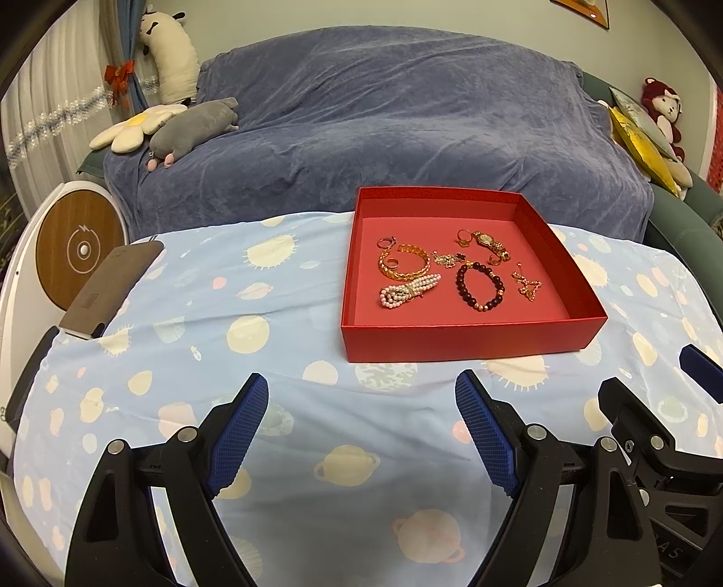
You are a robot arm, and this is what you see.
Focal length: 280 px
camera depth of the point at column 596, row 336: 0.23 m.
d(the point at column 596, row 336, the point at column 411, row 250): 0.24 m.
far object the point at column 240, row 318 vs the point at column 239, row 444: The point at column 240, row 318.
